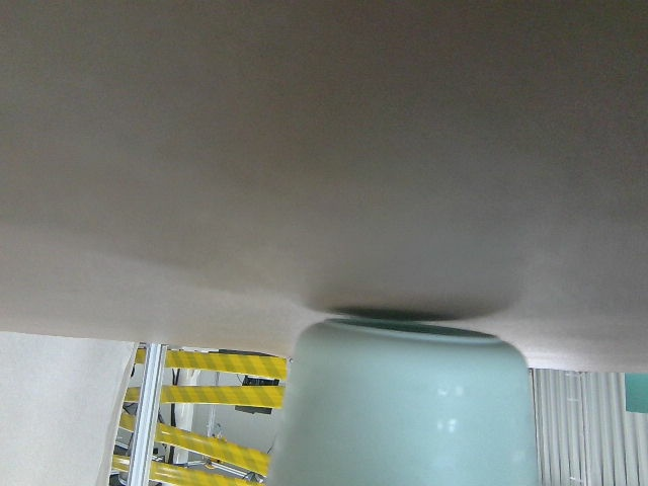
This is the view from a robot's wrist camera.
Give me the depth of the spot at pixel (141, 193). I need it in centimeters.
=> 5.2 cm.
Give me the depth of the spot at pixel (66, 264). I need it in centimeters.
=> 9.1 cm.
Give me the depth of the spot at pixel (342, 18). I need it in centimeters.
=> 3.0 cm.
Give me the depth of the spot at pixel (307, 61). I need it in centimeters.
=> 3.3 cm.
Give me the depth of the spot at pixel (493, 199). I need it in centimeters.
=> 4.6 cm.
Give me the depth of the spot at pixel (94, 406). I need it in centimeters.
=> 123.4 cm.
